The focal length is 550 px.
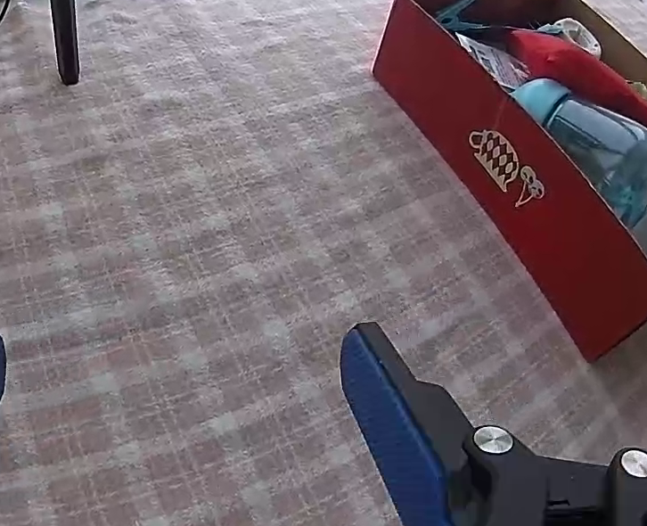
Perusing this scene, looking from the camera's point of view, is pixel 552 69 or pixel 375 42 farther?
pixel 375 42

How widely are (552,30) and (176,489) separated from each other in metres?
0.489

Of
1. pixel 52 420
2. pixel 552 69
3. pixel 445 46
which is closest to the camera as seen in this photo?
pixel 52 420

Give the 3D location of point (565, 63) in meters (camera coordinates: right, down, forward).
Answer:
(0.171, -0.123, 0.328)

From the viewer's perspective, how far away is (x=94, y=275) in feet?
0.944

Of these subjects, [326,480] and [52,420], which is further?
[326,480]

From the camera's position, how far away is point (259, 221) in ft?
1.111

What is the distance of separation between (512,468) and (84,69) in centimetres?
40.9

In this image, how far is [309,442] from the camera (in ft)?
0.889

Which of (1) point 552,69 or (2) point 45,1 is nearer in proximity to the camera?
(1) point 552,69

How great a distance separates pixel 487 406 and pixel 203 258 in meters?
0.191

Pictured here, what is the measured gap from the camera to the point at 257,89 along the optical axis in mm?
410

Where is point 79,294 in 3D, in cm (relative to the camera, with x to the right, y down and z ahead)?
(-13.2, 2.0, 27.9)

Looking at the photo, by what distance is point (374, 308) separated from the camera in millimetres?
326

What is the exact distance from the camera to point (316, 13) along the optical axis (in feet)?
1.635

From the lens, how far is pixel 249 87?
1.339ft

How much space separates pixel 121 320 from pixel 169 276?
3.8 centimetres

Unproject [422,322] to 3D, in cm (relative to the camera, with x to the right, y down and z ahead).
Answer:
(6.1, 3.6, 32.9)

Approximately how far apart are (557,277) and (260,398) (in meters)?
0.212

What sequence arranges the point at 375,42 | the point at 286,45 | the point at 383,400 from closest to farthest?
the point at 383,400 → the point at 286,45 → the point at 375,42

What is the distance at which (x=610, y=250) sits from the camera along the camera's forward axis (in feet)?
0.993

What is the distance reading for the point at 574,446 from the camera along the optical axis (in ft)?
1.010

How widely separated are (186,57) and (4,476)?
1.122ft
